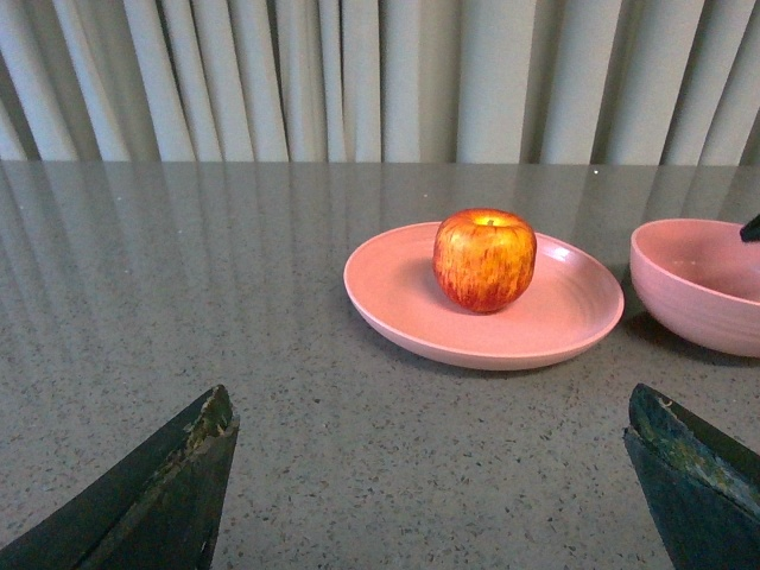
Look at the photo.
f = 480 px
If this image is rotated 90 degrees clockwise, would the round red-and-yellow apple end up below or above the gripper?
Below.

Would the bowl near (677,278) appear on the right or left if this photo were shown mirrored?
Left.

If the gripper sweeps from the far left of the camera view to the far right, does it pass the round red-and-yellow apple before or after passing its current position?
After.

